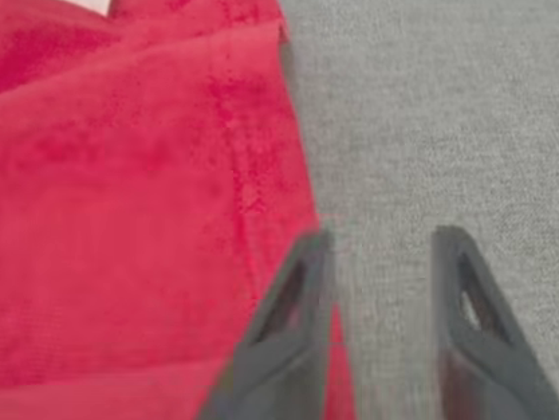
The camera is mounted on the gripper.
The spot at (6, 277) sits 0.158 m from the camera.
From where the picture was taken, the spot at (110, 48) is about 0.200 m away.
Of the two, the spot at (28, 256) and the spot at (233, 28), the farther is the spot at (233, 28).
From where the picture was taken, the spot at (158, 372) is about 0.134 m away.
From where the picture was taken, the spot at (95, 318) is about 0.149 m away.
